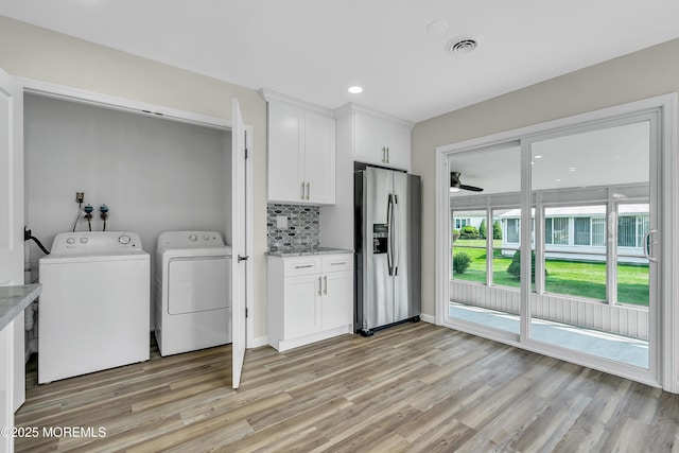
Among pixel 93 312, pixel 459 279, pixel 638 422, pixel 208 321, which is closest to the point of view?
pixel 638 422

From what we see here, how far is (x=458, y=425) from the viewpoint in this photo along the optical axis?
1.94 metres

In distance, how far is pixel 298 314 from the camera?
3.16 metres

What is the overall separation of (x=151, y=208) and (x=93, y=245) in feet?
2.27

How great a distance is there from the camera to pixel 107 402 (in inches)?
85.7

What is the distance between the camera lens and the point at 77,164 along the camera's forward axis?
326cm

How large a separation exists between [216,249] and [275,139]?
1230 millimetres

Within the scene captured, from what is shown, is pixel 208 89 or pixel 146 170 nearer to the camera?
pixel 208 89

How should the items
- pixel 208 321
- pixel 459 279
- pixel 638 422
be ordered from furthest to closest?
pixel 459 279
pixel 208 321
pixel 638 422

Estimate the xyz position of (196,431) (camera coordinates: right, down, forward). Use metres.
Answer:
(-0.81, 1.16, 1.87)

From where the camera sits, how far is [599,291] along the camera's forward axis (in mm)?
2760

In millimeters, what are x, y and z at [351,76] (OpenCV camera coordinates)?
(109, -1333, 2936)

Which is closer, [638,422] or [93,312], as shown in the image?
[638,422]

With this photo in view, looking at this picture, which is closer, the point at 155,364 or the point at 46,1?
the point at 46,1

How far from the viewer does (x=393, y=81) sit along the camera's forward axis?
302 cm

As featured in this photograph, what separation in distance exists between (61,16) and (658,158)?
4238 mm

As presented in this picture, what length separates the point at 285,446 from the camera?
1754 millimetres

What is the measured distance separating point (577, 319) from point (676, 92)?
188 cm

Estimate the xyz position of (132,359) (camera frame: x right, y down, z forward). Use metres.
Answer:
(-1.74, 1.11, 2.76)

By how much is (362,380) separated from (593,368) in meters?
1.93

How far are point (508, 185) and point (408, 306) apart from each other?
1746 mm

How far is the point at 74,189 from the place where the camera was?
10.7 ft

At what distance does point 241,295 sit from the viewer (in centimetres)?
284
